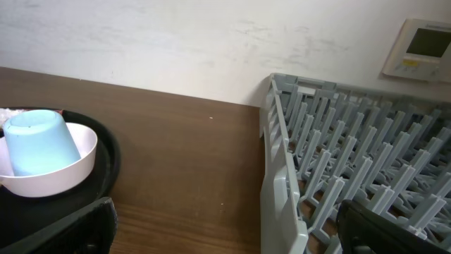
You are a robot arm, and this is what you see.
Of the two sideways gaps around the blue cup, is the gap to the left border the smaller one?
Yes.

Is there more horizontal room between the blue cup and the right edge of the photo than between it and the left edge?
Yes.

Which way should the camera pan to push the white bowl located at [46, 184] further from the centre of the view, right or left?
Right.

